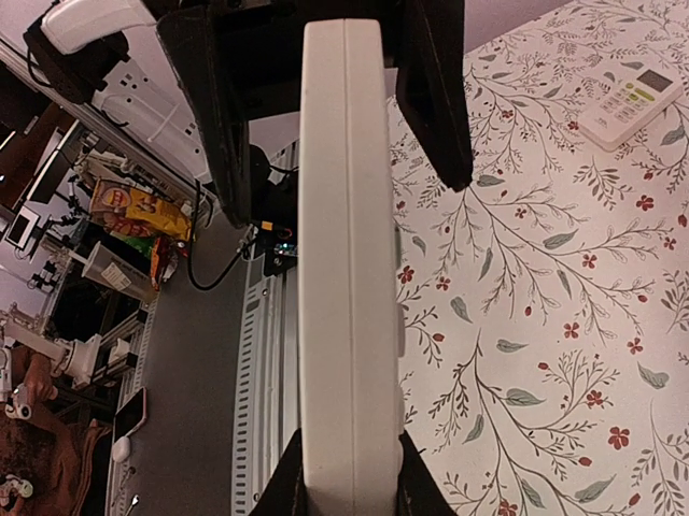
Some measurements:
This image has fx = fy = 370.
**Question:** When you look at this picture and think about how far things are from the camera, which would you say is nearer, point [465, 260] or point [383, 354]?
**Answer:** point [383, 354]

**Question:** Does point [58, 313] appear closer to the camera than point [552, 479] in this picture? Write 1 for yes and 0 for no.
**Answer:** 0

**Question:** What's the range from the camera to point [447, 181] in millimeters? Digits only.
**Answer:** 120

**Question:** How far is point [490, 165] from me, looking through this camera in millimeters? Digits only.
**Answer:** 379

